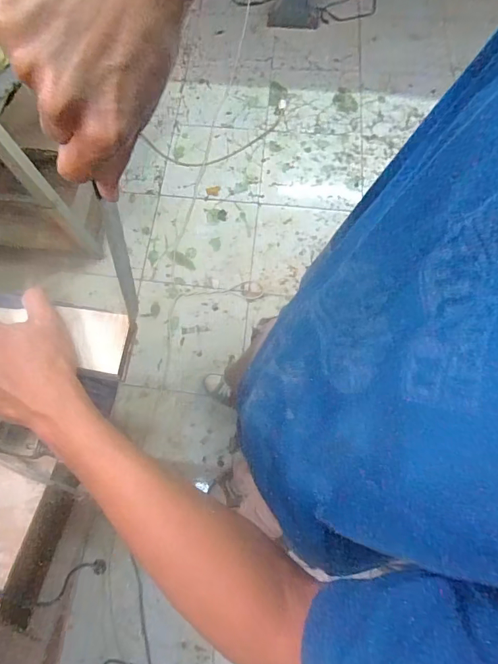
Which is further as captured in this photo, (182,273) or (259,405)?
(182,273)

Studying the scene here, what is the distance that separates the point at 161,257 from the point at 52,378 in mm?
1258

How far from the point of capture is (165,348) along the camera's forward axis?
1.417 m

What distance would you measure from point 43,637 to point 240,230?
1.355m

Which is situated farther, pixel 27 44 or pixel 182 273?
pixel 182 273

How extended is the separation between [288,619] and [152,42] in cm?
32.3

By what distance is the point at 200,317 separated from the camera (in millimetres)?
1469

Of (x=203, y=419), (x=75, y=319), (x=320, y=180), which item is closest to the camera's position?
(x=75, y=319)

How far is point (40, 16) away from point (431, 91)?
7.236ft

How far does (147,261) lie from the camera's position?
1506 mm

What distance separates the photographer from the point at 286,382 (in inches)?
15.74

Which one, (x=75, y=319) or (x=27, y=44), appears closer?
(x=27, y=44)

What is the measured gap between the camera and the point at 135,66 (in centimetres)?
19.2

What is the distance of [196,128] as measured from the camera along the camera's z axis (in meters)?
1.798

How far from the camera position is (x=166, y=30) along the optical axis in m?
0.201

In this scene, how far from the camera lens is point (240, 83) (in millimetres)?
1921

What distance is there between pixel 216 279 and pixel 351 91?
1062mm

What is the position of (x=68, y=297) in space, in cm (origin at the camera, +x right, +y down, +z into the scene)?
(-69.6, -13.1, 149.8)

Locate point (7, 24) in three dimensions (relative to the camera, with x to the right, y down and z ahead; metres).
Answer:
(-0.105, -0.132, 0.165)

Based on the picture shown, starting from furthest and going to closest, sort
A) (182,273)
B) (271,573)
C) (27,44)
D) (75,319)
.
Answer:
1. (182,273)
2. (75,319)
3. (271,573)
4. (27,44)

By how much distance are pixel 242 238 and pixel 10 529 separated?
4.085 ft

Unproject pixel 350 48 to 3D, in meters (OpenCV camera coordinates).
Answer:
(0.416, -1.264, 1.999)

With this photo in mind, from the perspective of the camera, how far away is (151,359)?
1.394 metres
